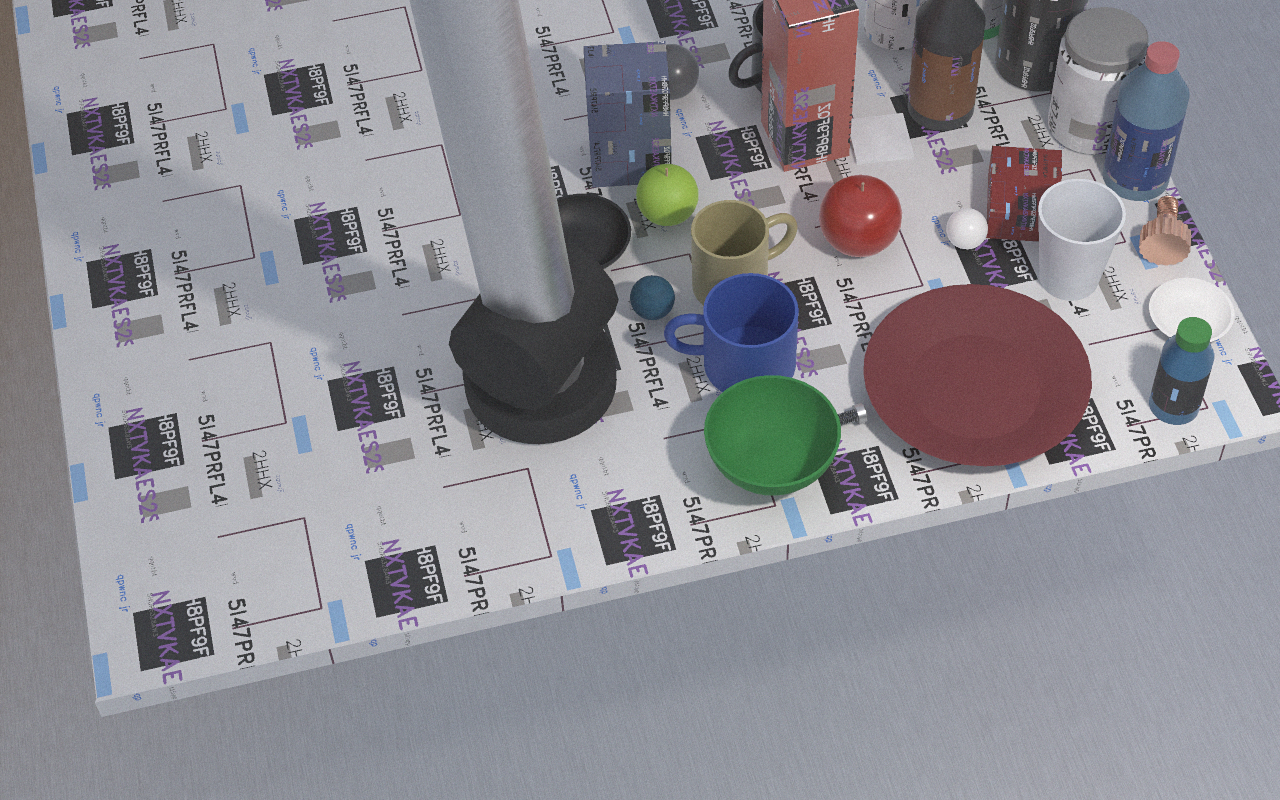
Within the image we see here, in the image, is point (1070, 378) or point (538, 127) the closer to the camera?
point (538, 127)

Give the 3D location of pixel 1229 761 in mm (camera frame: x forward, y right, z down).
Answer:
(2541, 667, 409)

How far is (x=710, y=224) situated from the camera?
7.024ft

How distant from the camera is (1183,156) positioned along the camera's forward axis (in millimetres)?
3078

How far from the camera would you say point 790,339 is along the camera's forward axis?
2.044m

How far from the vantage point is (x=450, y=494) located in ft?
6.679

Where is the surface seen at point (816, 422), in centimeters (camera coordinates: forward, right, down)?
(204.3, 16.1, 2.0)

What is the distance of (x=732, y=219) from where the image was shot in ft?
7.030

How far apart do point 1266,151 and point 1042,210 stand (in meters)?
1.106

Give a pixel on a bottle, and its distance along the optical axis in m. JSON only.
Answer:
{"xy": [1147, 126], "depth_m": 2.131}

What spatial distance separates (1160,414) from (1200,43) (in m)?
1.302

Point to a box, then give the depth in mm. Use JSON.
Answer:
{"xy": [1019, 190], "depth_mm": 2176}

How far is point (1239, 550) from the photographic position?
2.704 m

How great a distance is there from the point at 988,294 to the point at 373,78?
0.689 metres

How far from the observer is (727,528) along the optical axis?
2.005 meters

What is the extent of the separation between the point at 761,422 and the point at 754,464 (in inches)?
1.72

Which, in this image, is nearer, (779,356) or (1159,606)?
(779,356)

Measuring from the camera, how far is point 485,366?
2011mm

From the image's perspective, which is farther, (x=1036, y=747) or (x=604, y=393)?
(x=1036, y=747)
